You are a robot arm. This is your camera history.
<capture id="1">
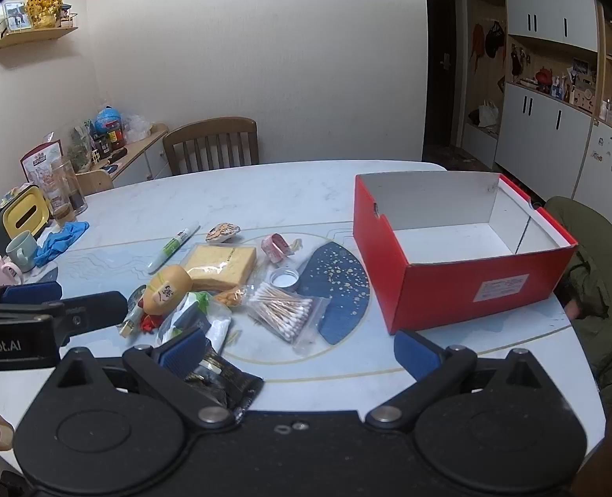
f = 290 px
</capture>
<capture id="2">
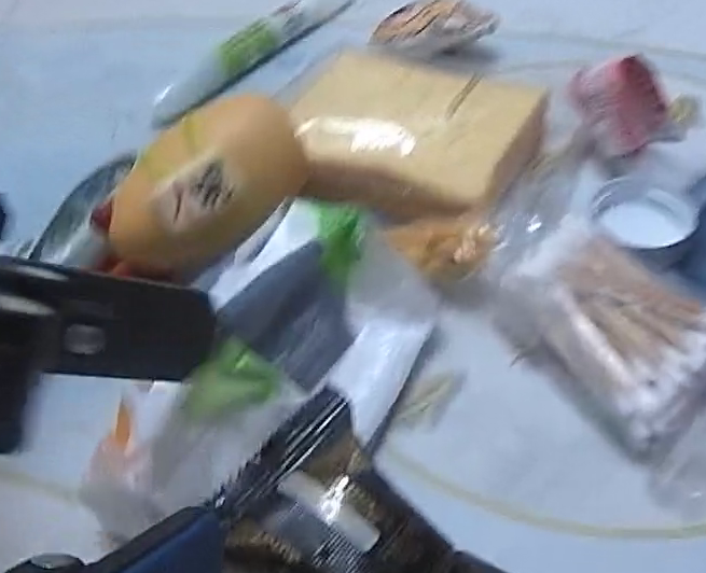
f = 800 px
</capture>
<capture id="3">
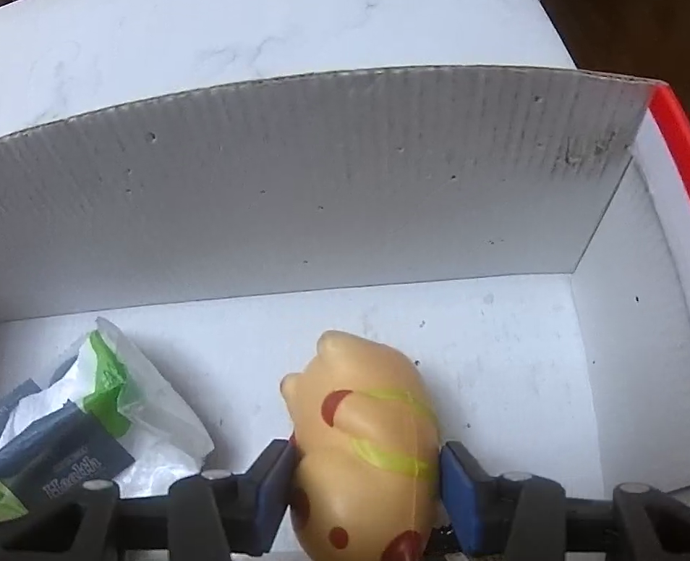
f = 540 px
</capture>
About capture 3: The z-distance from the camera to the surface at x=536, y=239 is 193mm.
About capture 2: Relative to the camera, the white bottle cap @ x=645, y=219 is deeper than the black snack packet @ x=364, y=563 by 109mm.
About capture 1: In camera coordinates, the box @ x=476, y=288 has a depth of 288mm.
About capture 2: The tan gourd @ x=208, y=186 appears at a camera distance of 260mm.
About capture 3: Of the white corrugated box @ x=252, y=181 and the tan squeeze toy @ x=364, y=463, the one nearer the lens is the tan squeeze toy.
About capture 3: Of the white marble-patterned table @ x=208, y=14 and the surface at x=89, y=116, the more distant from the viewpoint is the white marble-patterned table @ x=208, y=14.
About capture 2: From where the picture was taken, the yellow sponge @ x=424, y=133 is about 315mm away.
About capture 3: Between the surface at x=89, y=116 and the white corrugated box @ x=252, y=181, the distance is 54mm.
